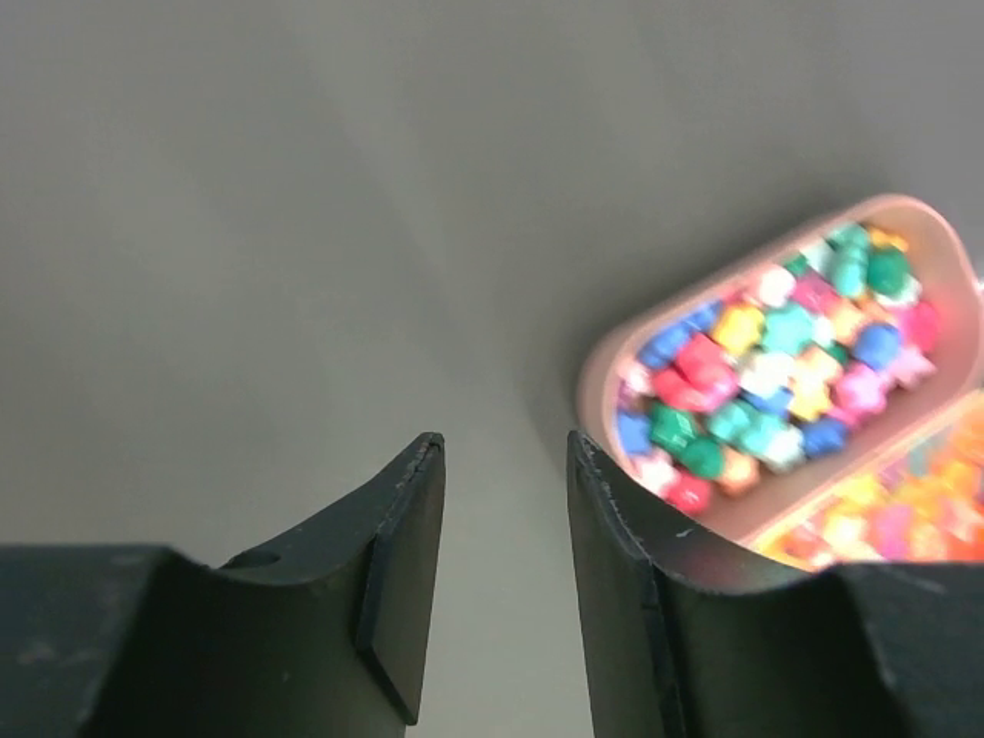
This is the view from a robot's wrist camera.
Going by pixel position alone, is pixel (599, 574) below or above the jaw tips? below
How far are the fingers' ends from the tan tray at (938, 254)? 25.4 cm
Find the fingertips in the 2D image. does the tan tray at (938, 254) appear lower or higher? higher
